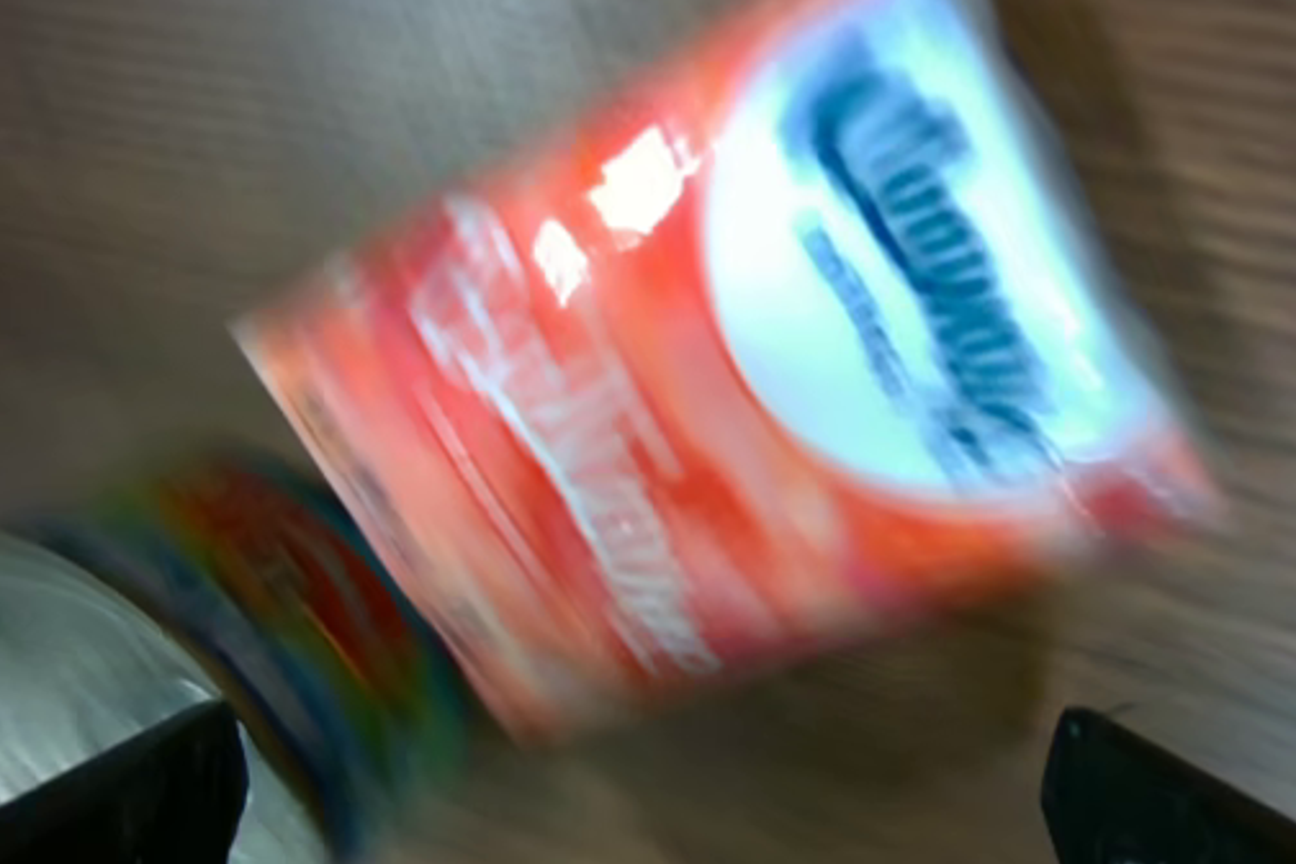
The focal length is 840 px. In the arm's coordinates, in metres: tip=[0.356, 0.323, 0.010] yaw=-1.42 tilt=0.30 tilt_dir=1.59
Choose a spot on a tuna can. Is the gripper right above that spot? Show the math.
Tuna can: at (171, 595)
Spot straight below the gripper: (687, 647)
Offset right in the image ≈ -0.054 m
Offset up in the image ≈ 0.014 m
Image right, in the arm's axes = (cos(yaw), sin(yaw)) = (cos(-1.42), sin(-1.42)) = (0.150, -0.989)
Image up, in the arm's axes = (-sin(yaw), cos(yaw)) = (0.989, 0.150)
Move = offset right × image right + offset up × image up = -0.054 × (0.150, -0.989) + 0.014 × (0.989, 0.150) = (0.006, 0.056) m
New position = tip + move = (0.356, 0.323) + (0.006, 0.056) = (0.362, 0.379) m
Distance to move = √(0.006² + 0.056²) = 0.056 m
Lined up (within 0.02 m)? 0.056 ≥ 0.02, so no
